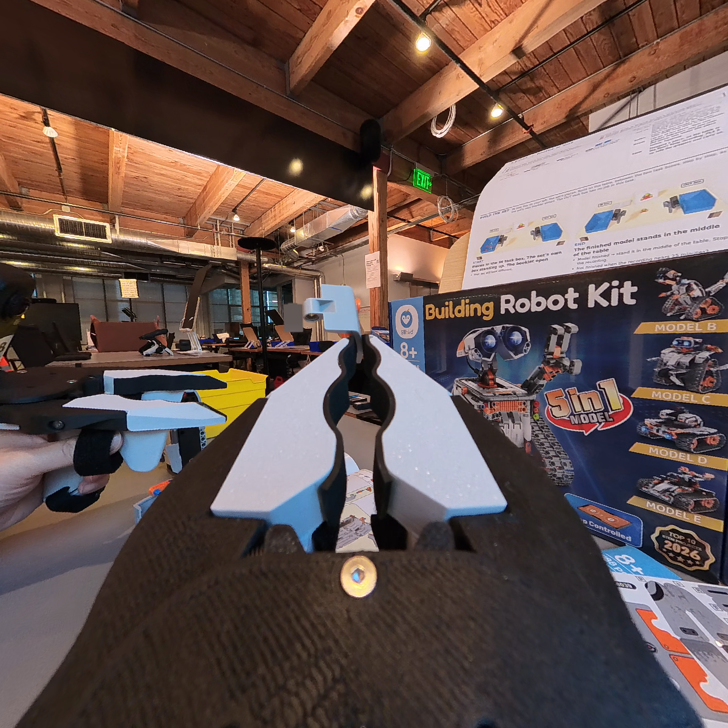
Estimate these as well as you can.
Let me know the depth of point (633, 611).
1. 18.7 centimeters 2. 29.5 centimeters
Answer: 1
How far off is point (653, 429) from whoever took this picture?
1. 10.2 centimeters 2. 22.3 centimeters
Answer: 2
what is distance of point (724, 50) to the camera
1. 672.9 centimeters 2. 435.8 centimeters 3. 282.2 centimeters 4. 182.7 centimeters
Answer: 3
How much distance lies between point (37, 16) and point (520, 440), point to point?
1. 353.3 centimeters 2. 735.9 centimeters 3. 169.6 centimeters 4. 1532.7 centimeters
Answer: 1
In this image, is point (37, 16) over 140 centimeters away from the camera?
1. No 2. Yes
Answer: 2
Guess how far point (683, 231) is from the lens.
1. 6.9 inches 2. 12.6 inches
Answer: 2
